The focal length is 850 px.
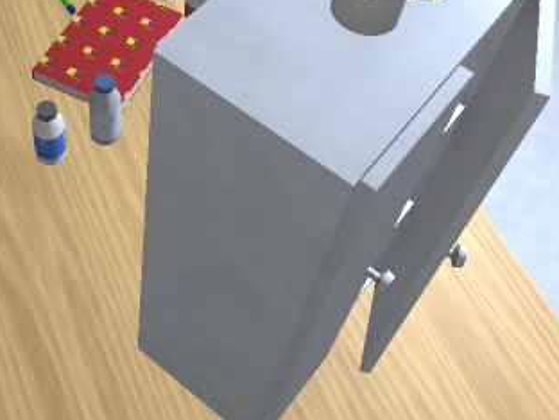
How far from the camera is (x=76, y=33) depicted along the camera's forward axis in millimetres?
1421

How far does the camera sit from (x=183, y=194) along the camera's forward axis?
2.613 feet

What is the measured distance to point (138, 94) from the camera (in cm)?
140.4

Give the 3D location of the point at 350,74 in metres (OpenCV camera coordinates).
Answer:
(0.056, -0.108, 0.683)

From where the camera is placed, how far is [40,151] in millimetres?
1279

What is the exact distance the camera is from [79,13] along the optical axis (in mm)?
1446

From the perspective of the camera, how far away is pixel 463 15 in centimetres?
73.8

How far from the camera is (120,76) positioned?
1387mm

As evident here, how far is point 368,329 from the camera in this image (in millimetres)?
1234

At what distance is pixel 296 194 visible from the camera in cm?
68.0
